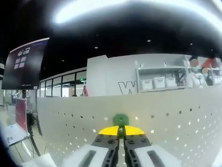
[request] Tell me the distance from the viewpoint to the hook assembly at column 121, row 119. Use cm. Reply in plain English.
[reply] From the viewpoint of this photo, the hook assembly at column 121, row 119 is 11.8 cm away.
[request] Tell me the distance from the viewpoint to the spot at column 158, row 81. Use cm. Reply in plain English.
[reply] From the viewpoint of this photo, the spot at column 158, row 81 is 178.0 cm away.
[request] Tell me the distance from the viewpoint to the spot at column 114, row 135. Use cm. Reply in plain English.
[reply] From the viewpoint of this photo, the spot at column 114, row 135 is 7.4 cm away.
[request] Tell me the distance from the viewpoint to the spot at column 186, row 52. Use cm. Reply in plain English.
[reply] From the viewpoint of this photo, the spot at column 186, row 52 is 208.4 cm away.
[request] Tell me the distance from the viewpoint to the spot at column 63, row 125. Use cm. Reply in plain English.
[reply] From the viewpoint of this photo, the spot at column 63, row 125 is 15.3 cm away.
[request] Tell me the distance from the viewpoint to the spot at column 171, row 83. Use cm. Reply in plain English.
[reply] From the viewpoint of this photo, the spot at column 171, row 83 is 171.0 cm away.
